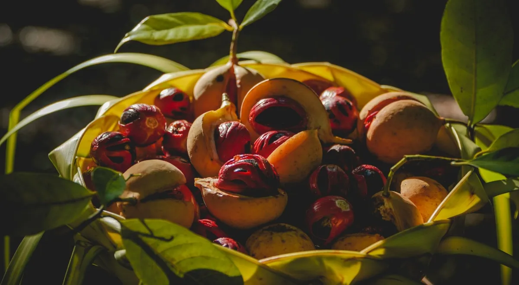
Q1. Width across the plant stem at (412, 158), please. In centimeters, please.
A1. 0.4 centimeters

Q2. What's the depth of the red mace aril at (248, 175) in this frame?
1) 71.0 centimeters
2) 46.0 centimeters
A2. 2

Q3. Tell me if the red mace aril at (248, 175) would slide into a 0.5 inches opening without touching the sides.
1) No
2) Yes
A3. 1

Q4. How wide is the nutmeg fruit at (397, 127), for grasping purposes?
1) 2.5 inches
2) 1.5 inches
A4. 1

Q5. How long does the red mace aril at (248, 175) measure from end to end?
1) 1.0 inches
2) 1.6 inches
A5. 2

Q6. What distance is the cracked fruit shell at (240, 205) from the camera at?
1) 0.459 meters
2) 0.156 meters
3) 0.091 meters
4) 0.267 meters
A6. 1

